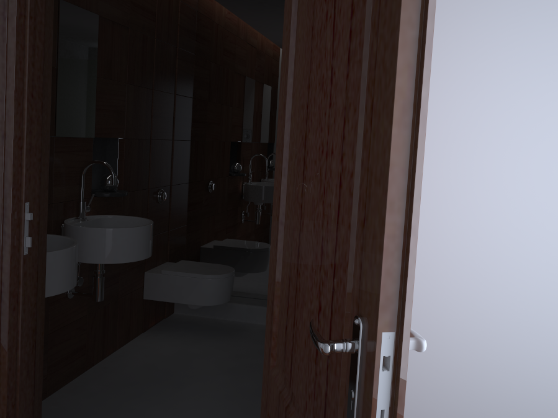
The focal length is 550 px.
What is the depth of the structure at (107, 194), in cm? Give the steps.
Endpoints: (92, 193), (127, 194)
Actual span ≈ 19.4 cm
Apparent span = √((127 - 92)² + (194 - 193)²) = 35 px
Distance from the camera = focal length × actual span / apparent span = 550 × 19.4 / 35 = 304.9 cm
